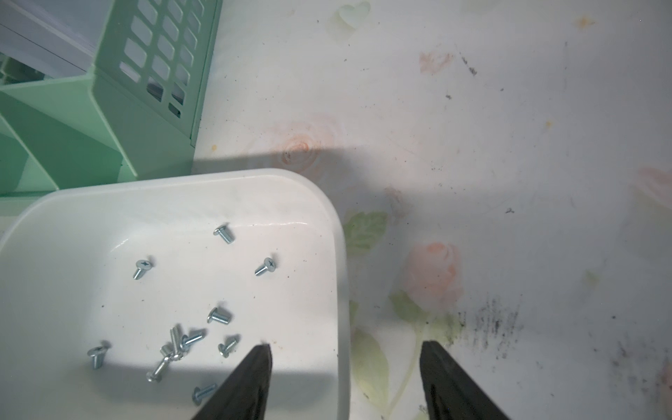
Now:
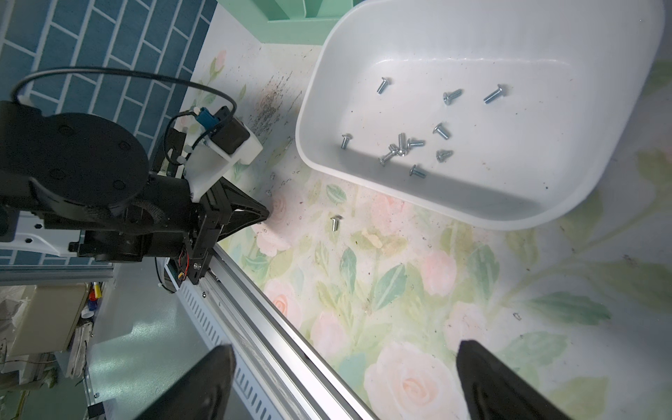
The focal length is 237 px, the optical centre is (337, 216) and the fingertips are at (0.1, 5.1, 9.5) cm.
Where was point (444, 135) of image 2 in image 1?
[223, 321]
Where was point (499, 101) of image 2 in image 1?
[269, 274]
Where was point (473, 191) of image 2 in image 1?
[275, 383]
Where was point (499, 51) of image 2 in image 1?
[251, 217]
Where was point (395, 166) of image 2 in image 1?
[176, 375]
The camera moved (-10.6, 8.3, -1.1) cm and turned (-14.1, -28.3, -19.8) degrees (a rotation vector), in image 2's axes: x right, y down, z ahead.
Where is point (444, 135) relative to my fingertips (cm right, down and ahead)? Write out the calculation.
In image 1: (223, 321)
Lens distortion: small
Without the rotation = (223, 321) rotated by (14.1, 28.3, 19.8) degrees = (335, 231)
Disparity in x = 335 − 444 = -109 px
Pixels from centre = 335 − 337 = -2 px
Depth = (focal length × move right − pixels from centre × move ahead) / disparity = (237 × (-10.6) − (-2) × (-1.1)) / (-109) = (-2512.2 − 2.2) / (-109) = -2514.4 / (-109) = 23.1 cm
Right of the camera ≈ 10.4 cm
Down from the camera ≈ -7.3 cm
Offset = (right, down, depth) − fingertips = (10.4, -7.3, 23.1) − (0.1, 5.1, 9.5) = (10.3, -12.4, 13.6) cm
Would closing now pinch that exact spot? no
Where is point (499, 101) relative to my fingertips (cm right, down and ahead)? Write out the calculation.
In image 1: (269, 274)
Lens distortion: small
Without the rotation = (269, 274) rotated by (14.1, 28.3, 19.8) degrees = (382, 209)
Disparity in x = 382 − 499 = -117 px
Pixels from centre = 382 − 337 = 45 px
Depth = (focal length × move right − pixels from centre × move ahead) / disparity = (237 × (-10.6) − 45 × (-1.1)) / (-117) = (-2512.2 − (-49.5)) / (-117) = -2462.7 / (-117) = 21.0 cm
Right of the camera ≈ 14.3 cm
Down from the camera ≈ -9.6 cm
Offset = (right, down, depth) − fingertips = (14.3, -9.6, 21.0) − (0.1, 5.1, 9.5) = (14.2, -14.7, 11.5) cm
Would closing now pinch that exact spot? no
